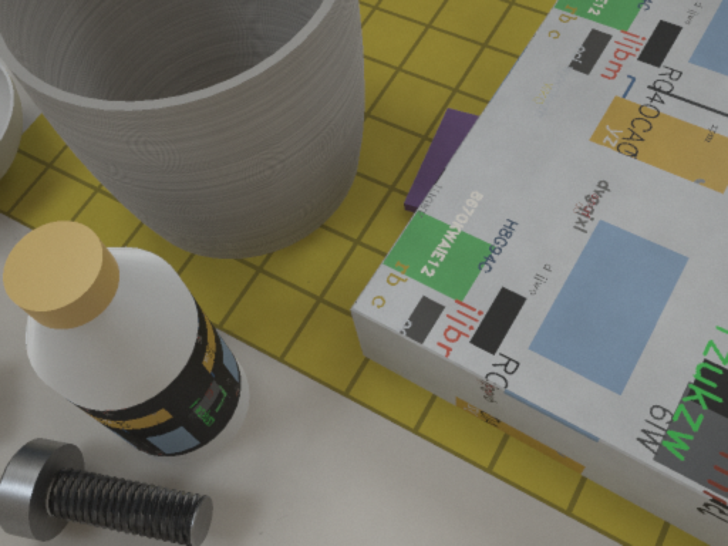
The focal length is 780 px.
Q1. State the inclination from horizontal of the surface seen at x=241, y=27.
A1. 82°

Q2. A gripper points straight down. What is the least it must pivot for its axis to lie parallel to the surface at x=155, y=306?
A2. 30°

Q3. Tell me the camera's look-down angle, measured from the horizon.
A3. 62°

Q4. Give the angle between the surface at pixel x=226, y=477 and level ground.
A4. 0°

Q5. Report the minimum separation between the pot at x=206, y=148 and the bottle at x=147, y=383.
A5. 1.3 inches

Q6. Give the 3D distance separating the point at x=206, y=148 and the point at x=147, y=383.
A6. 3.4 inches

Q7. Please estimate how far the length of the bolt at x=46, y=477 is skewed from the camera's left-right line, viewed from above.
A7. 12°

